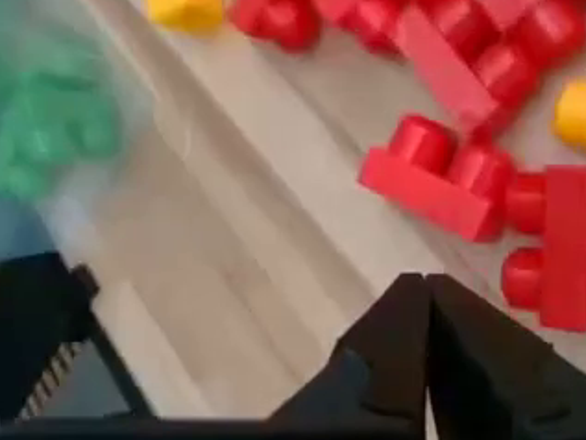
What's the camera's distance to point [115, 354]?
a. 0.439 m
b. 0.739 m
Answer: a
Length of the straight line joining point [418, 383] and point [84, 241]?
a. 0.769 m
b. 0.422 m
Answer: b
Straight-line distance, point [117, 402] to point [280, 296]?
a. 0.354 m
b. 0.079 m
c. 0.168 m
Answer: c
In terms of distance to the camera, which is greater: point [117, 402] or point [418, 383]?
a. point [418, 383]
b. point [117, 402]
Answer: b
How far away from the viewer does point [280, 296] sit?
a. 0.097 m
b. 0.148 m
c. 0.344 m
d. 0.226 m
Answer: c
Point [394, 268] — depth?
a. 0.297 m
b. 0.503 m
Answer: a
From this vantage point, how far off is point [84, 241]?
a. 0.454 m
b. 0.247 m
c. 0.836 m
Answer: a
What is the distance between the camera and point [342, 237]?
a. 0.315 m
b. 0.627 m
c. 1.246 m
d. 2.477 m
Answer: a
